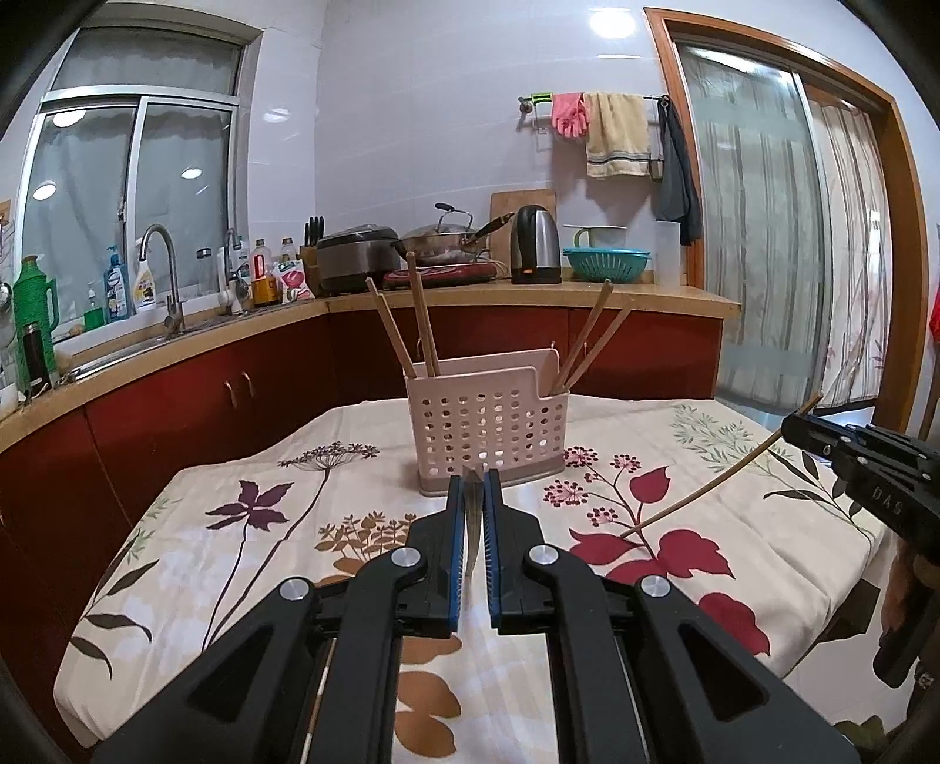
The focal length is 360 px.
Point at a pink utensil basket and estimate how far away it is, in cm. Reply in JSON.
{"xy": [487, 412], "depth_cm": 39.1}
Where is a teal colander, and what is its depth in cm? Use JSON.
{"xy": [592, 264], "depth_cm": 101.7}
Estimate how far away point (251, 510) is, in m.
0.383
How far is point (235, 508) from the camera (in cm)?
38.3
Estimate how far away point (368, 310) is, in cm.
100.3
